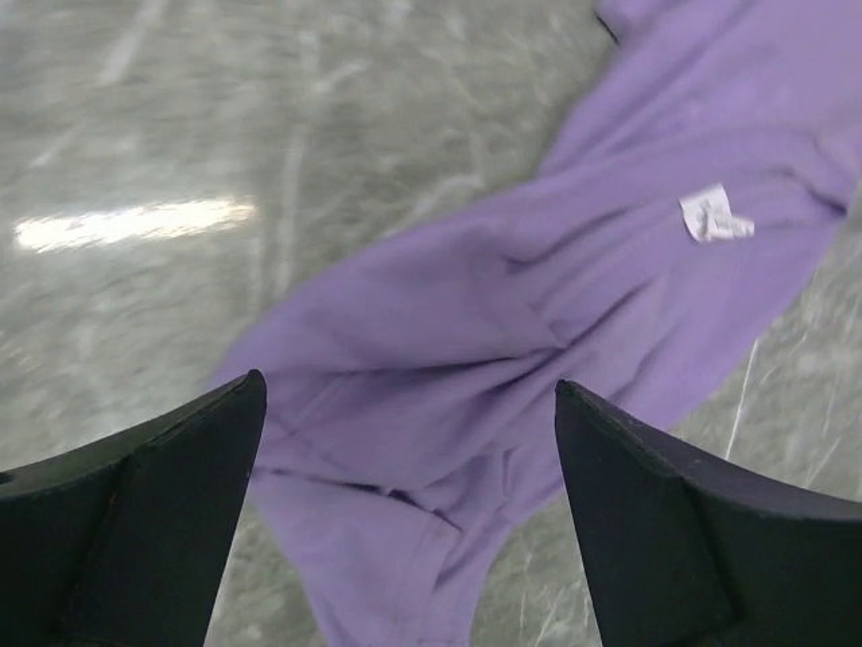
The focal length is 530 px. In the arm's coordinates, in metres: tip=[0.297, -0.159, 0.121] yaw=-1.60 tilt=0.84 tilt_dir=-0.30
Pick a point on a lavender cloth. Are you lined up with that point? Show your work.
Lavender cloth: pixel (414, 363)
Where the gripper would land if lowered straight down: (360, 352)
Gap right in the picture ≈ 0.022 m
Gap up in the picture ≈ -0.004 m
Picture right, in the arm's axes = (cos(yaw), sin(yaw)) = (cos(-1.60), sin(-1.60)) = (-0.029, -1.000)
Picture up, in the arm's axes = (-sin(yaw), cos(yaw)) = (1.000, -0.029)
Move = gap right × picture right + gap up × picture up = 0.022 × (-0.029, -1.000) + (-0.004) × (1.000, -0.029) = (-0.005, -0.022) m
Goal = tip + move = (0.297, -0.159) + (-0.005, -0.022) = (0.292, -0.181) m
Distance to move = √((-0.005)² + (-0.022)²) = 0.023 m
Lined up (within 0.02 m)? 0.023 ≥ 0.02, so no
